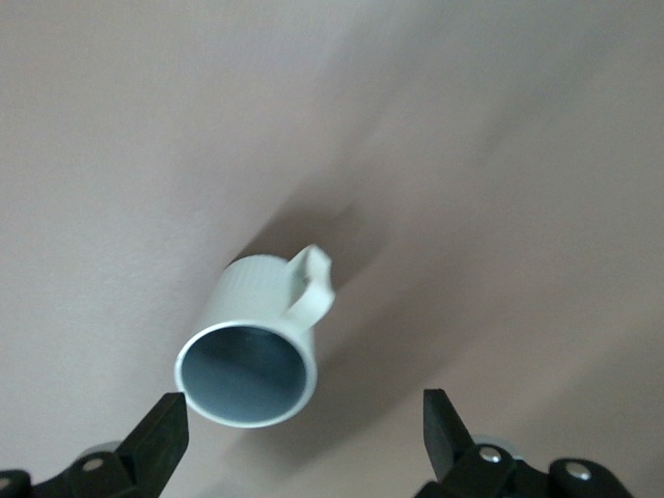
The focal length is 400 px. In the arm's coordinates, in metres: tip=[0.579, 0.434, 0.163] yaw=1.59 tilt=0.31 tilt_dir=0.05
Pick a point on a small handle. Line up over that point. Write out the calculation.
Small handle: at (312, 265)
Spot straight below the gripper: (312, 298)
Offset right in the picture ~ -0.001 m
Offset up in the picture ~ 0.000 m
Picture right, in the arm's axes = (cos(yaw), sin(yaw)) = (cos(1.59), sin(1.59)) = (-0.019, 1.000)
Picture up, in the arm's axes = (-sin(yaw), cos(yaw)) = (-1.000, -0.019)
Move = offset right * picture right + offset up * picture up = -0.001 * (-0.019, 1.000) + 0.000 * (-1.000, -0.019) = (0.000, -0.001) m
Goal = tip + move = (0.579, 0.434) + (0.000, -0.001) = (0.579, 0.433) m
Length of the move = sqrt(0.000**2 + (-0.001)**2) = 0.001 m
Already lined up (within 0.02 m)? 0.001 < 0.02, so yes
